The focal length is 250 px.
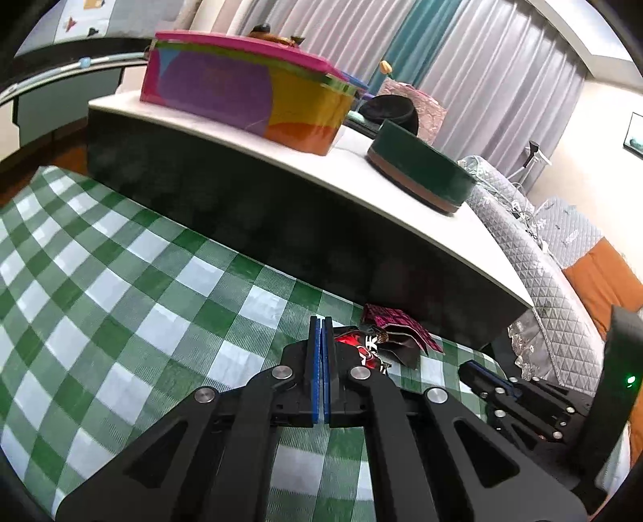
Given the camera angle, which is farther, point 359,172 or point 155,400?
point 359,172

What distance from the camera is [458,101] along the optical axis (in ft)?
4.612

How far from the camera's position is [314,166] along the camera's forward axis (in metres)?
0.192

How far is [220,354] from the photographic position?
15.3 cm

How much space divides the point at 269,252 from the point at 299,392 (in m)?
0.163

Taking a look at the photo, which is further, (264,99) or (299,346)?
(264,99)

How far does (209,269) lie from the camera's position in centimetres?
19.8

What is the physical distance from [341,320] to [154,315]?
15.8 cm

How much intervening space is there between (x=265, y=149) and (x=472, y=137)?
208.6 cm

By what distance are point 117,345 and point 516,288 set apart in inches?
14.78

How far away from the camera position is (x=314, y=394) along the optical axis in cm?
7.2

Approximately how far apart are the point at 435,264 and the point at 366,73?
6.109ft

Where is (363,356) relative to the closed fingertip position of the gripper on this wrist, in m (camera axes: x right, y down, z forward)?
(0.026, 0.023, 0.011)

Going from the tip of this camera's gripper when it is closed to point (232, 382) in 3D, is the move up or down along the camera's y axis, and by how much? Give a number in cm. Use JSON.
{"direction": "down", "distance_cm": 4.5}

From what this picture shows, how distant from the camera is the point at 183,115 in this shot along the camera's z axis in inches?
7.08

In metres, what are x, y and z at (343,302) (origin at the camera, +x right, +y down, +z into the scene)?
(0.021, 0.039, 0.234)

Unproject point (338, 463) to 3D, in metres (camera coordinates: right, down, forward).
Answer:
(0.011, 0.136, 0.126)

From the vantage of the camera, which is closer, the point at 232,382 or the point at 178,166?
the point at 232,382

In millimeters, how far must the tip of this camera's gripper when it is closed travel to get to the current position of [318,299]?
94

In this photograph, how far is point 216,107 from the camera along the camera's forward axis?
7.21 inches

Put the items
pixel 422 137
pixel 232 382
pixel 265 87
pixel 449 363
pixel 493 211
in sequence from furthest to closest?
pixel 493 211
pixel 422 137
pixel 449 363
pixel 265 87
pixel 232 382

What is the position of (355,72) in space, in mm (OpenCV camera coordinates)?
(251, -1402, 1420)

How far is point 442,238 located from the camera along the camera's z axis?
20.1 centimetres

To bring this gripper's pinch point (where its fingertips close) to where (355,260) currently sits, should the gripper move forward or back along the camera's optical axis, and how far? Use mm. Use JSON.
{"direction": "forward", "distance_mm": 83}

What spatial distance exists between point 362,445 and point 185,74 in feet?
1.163

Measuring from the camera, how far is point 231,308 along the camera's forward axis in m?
0.182

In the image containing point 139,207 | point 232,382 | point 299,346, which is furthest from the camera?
point 139,207
